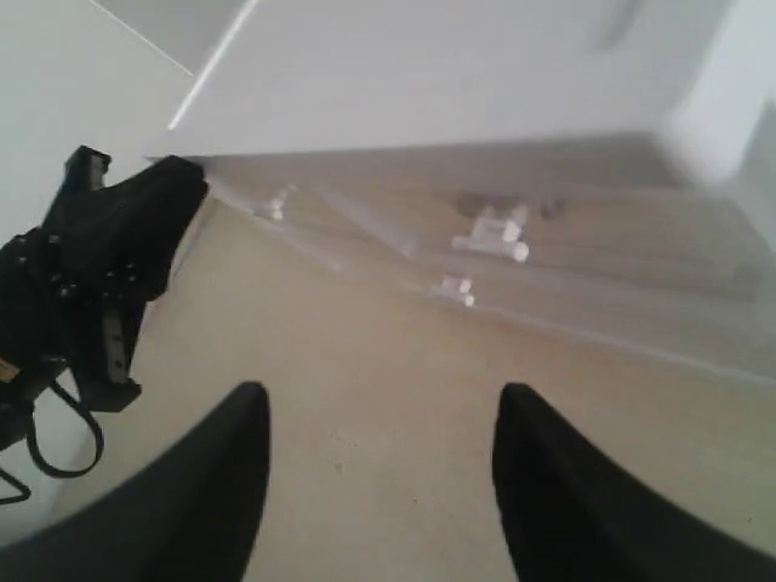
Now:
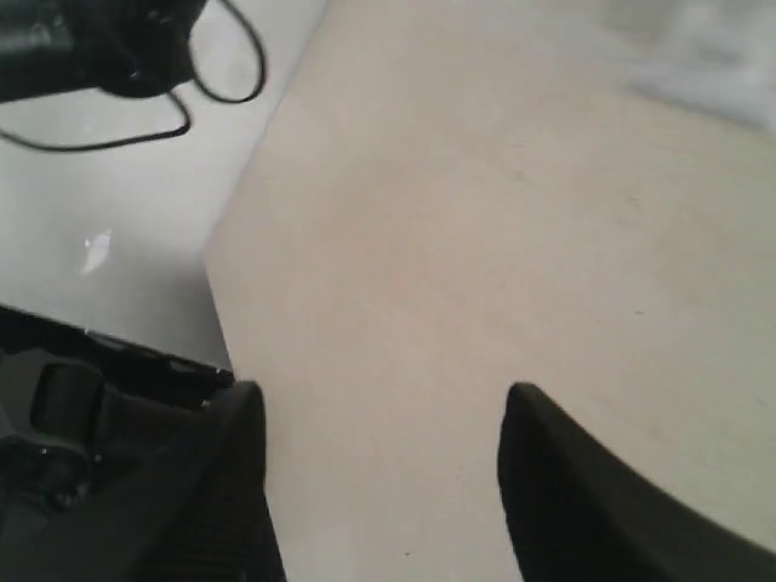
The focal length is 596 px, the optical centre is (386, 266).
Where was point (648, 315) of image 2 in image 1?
out of view
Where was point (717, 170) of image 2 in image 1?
[448, 474]
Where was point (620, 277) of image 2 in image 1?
[396, 562]
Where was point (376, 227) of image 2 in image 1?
hidden
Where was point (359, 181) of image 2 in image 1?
hidden
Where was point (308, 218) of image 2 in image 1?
hidden
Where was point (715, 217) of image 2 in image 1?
[449, 514]
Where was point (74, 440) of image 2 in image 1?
out of view
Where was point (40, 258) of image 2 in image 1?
out of view
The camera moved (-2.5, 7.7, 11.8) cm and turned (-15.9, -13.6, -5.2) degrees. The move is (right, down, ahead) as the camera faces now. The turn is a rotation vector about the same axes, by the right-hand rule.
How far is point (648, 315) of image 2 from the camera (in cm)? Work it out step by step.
Same point in image 1: out of view, so can't triangulate
Depth ≈ 27.2 cm
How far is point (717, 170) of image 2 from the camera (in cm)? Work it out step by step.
Same point in image 1: (448, 474)
Lens distortion: small
Corrected for the turn = (448, 474) rotated by (15.9, 13.6, 5.2) degrees = (578, 317)
Parallax in y = 317 - 170 = 147 px
Pixels from centre = 317 - 266 = 51 px
Depth = (focal length * move down - pixels from centre * move ahead) / parallax = (596 * 7.7 - 51 * 11.8) / 147 = (4589.2 - 601.8) / 147 = 3987.4 / 147 = 27.1 cm
